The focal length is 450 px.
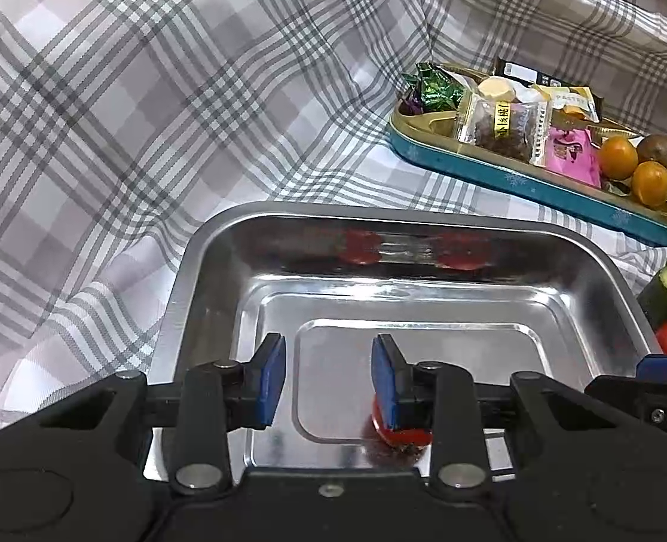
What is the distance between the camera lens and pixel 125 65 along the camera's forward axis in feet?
0.737

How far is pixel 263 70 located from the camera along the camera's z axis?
0.302m

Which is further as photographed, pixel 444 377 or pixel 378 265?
pixel 378 265

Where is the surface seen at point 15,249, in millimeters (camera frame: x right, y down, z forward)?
(-179, -9, 204)

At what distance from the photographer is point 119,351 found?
20.1cm

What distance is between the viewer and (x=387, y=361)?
119mm

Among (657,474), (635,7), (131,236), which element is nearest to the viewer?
(657,474)

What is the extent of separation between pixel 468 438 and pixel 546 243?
8.69 inches

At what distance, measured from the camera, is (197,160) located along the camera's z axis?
29.1 cm

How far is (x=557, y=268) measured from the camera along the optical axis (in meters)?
0.261

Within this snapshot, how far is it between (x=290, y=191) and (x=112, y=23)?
17.6 cm

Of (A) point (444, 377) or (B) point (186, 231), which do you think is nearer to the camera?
(A) point (444, 377)

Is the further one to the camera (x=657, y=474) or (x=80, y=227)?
(x=80, y=227)

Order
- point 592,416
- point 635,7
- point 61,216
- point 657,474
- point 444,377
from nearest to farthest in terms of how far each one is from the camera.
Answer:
point 657,474, point 592,416, point 444,377, point 61,216, point 635,7

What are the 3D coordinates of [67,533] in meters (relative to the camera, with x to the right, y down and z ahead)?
(-0.035, 0.036, 0.044)

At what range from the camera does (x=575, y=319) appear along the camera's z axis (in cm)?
24.7

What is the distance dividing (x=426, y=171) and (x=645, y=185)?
7.45 inches

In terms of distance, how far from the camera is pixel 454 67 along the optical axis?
1.438ft

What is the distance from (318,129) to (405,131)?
0.072m

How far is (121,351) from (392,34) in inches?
15.88

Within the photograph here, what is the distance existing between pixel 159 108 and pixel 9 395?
0.197 meters

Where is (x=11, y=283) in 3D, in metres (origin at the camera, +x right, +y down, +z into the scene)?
(-0.185, 0.011, 0.206)

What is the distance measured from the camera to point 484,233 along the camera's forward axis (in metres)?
0.255
